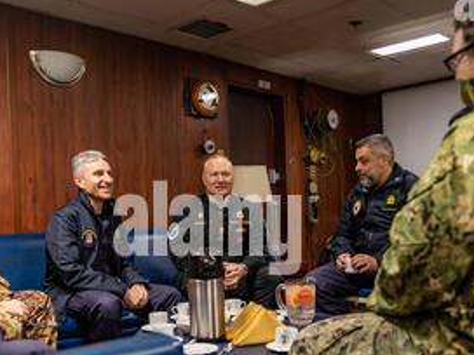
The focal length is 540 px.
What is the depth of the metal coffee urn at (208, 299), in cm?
200.6
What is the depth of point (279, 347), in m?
1.863
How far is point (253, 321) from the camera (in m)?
2.008
